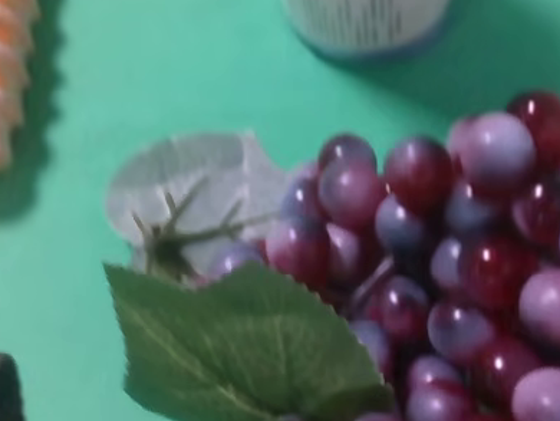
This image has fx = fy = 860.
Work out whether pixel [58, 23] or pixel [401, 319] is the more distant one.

pixel [58, 23]

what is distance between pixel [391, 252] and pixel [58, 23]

approx. 0.177 meters

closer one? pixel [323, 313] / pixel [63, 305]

pixel [323, 313]

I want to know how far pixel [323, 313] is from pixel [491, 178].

approx. 0.053 meters

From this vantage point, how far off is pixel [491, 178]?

approx. 0.208 meters

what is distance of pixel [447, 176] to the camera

approx. 0.216 meters

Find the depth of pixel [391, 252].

approx. 0.227 meters

